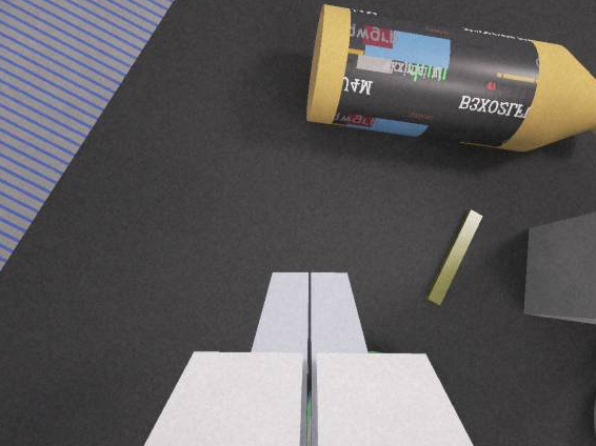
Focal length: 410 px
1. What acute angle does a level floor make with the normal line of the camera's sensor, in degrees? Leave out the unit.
79
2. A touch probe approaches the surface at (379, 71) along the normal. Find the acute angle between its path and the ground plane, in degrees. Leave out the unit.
62
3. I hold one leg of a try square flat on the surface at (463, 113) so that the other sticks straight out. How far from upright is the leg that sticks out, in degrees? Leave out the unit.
54
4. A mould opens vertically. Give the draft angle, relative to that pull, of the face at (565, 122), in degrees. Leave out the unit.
35
